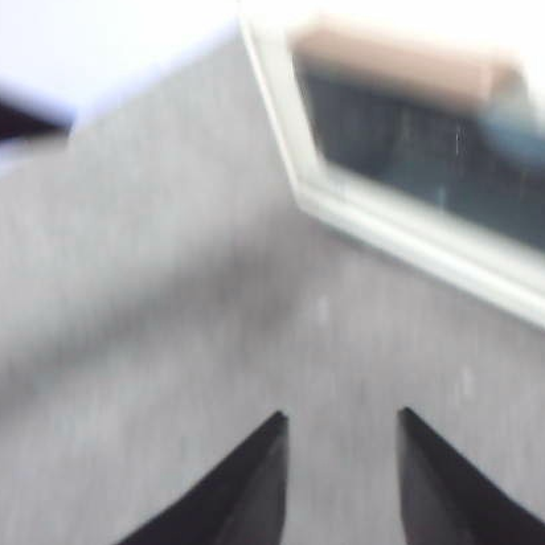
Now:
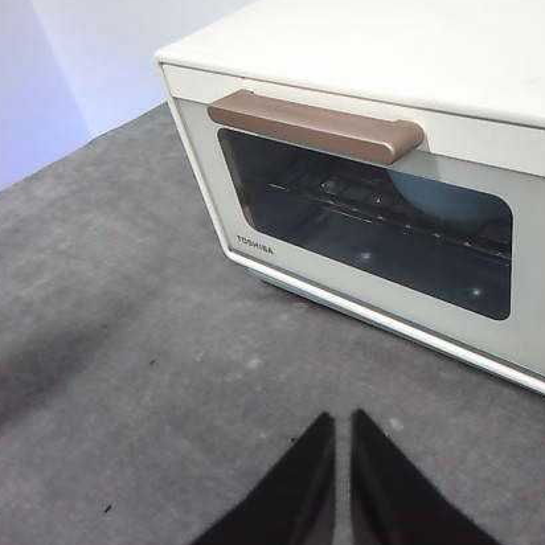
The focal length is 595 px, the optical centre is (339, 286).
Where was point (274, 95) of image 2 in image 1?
[355, 31]
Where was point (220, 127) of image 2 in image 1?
[296, 66]
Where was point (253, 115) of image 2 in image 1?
[332, 52]
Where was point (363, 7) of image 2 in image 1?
out of view
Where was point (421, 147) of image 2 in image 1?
[517, 87]
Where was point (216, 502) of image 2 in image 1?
hidden
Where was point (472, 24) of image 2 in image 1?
out of view
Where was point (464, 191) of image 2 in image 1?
out of view
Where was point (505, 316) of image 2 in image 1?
out of view
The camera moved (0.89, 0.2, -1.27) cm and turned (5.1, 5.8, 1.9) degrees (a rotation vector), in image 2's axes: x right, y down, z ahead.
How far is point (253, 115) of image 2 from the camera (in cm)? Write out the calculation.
Match in image 1: (332, 52)
Lens distortion: small
With the camera's turn undone = (332, 52) rotated by (-5.1, -5.8, -1.9) degrees = (266, 111)
Shift in x = 266 − 253 = 13 px
Pixels from centre = 266 − 339 = -73 px
Depth = (focal length × move right − pixels from centre × move ahead) / shift = (595 × 0.89 − (-73) × (-1.27)) / 13 = (529.55 − 92.71) / 13 = 436.84 / 13 = 33.6 cm
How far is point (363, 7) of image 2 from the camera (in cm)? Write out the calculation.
Match in image 1: out of view, so can't triangulate
Depth ≈ 39.5 cm
